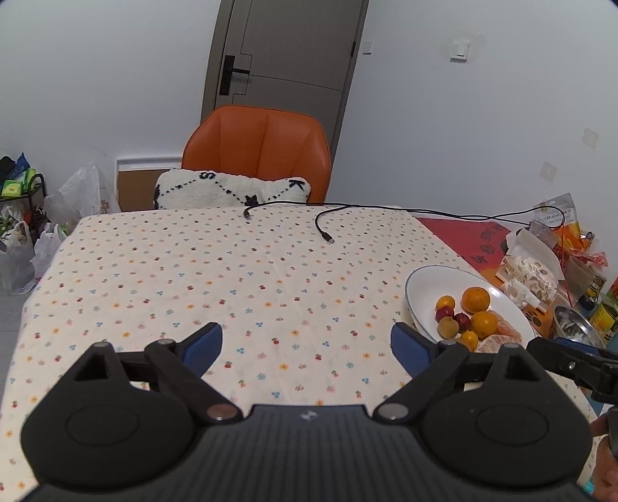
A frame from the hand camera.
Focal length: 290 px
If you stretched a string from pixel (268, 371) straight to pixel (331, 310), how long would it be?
11.8 cm
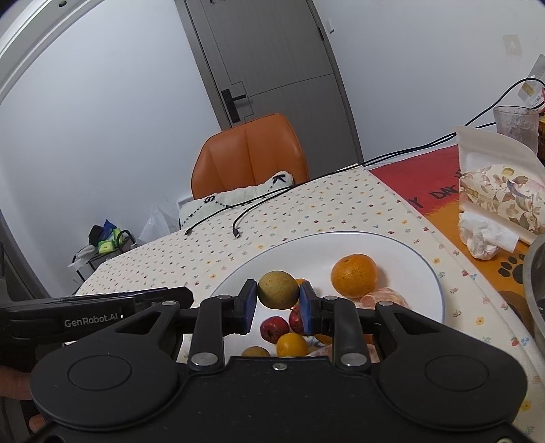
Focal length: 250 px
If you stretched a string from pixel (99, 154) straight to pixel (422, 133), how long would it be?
207.5 cm
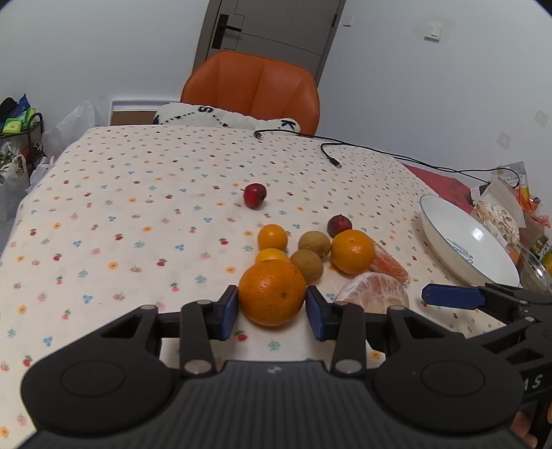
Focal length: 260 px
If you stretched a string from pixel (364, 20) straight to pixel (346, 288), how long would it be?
174.1 cm
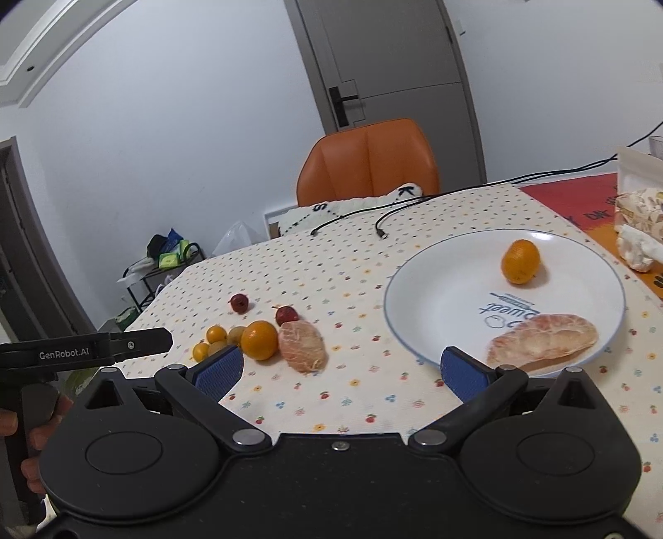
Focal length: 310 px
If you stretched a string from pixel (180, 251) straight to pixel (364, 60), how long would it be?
158.2 cm
